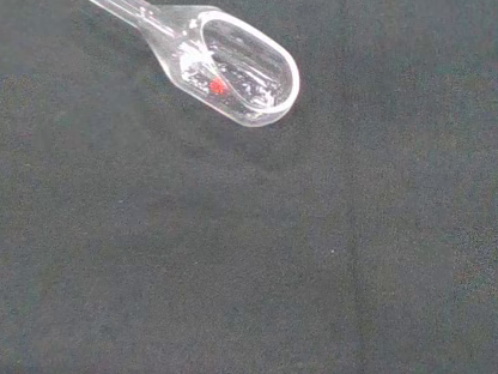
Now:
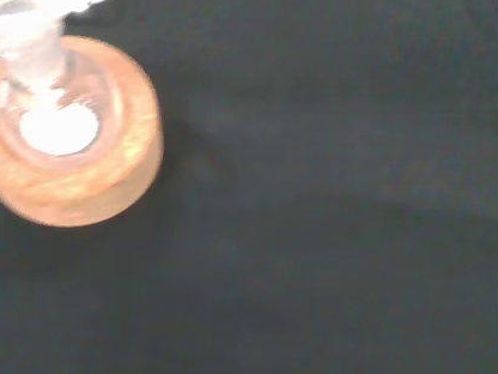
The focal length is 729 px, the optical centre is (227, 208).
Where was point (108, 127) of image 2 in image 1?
out of view
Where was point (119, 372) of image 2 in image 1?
out of view
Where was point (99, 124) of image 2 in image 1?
out of view
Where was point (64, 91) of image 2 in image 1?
out of view
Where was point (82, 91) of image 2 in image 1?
out of view
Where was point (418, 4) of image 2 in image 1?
[76, 100]
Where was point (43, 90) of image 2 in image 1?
out of view
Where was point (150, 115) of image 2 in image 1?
out of view
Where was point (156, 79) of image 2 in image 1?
out of view
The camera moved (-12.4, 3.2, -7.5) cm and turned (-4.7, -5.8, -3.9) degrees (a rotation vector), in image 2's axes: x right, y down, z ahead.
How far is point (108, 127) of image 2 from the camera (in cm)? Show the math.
Same point in image 1: out of view, so can't triangulate
Depth ≈ 30.4 cm
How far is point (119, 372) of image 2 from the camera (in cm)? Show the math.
Same point in image 1: out of view, so can't triangulate
Depth ≈ 29.5 cm
